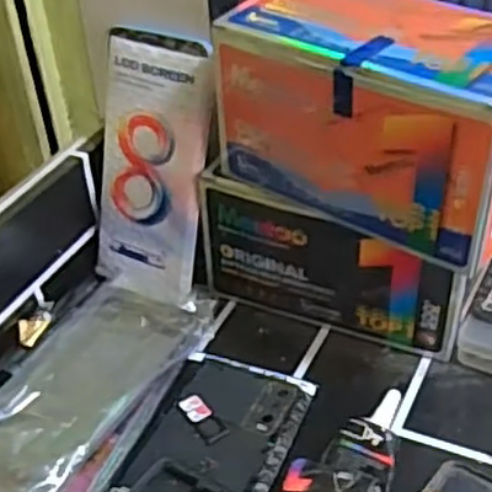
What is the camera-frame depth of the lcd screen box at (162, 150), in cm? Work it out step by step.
Edge pixels: (164, 35), (150, 298)
Real size parallel to the image plane ≈ 17.6 cm
Apparent size = √((164 - 150)² + (298 - 35)²) = 263 px
Focal length ≈ 800 px
Distance from the camera = focal length · real size / apparent size = 800 · 17.6 / 263 = 53.5 cm
